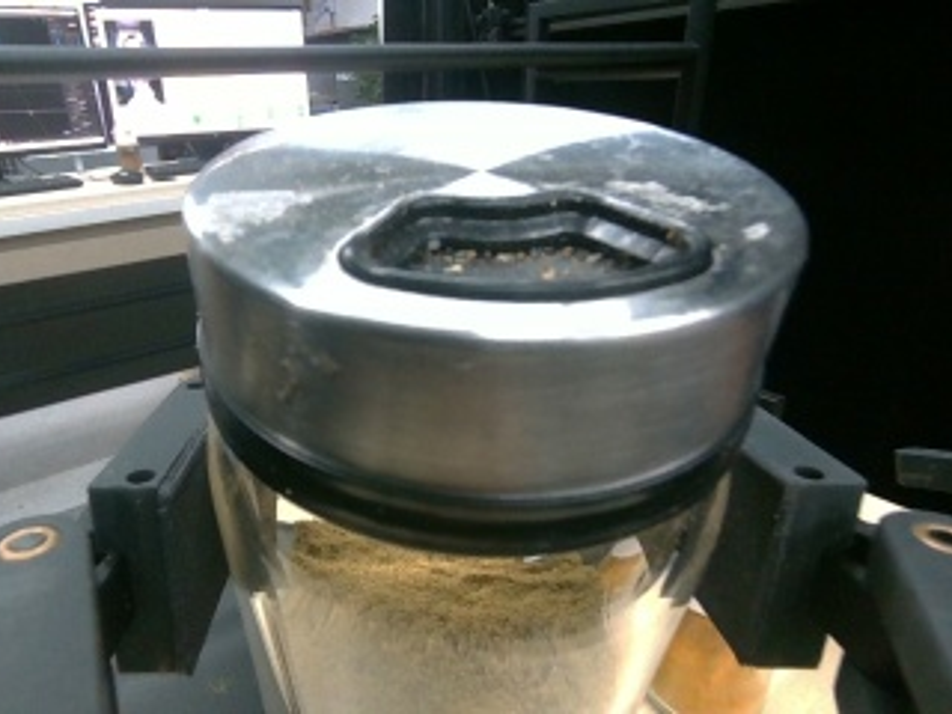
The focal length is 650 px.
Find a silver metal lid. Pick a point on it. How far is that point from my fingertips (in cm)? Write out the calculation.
Where the fingertips would meet: at (446, 400), depth ≈ 11.4 cm
Silver metal lid: at (426, 301), depth ≈ 5.0 cm
Ahead = object depth - fingertip depth = 5.0 - 11.4 = -6.4 cm
Right of the fingertips ≈ -0.7 cm
Down from the fingertips ≈ -1.2 cm
Distance = sqrt(ahead^2 + right^2 + down^2) = sqrt((-6.4)^2 + (-0.7)^2 + (-1.2)^2) = 6.5 cm
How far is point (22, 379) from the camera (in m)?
0.302
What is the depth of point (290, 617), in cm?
7.0
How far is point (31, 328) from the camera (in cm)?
30.0
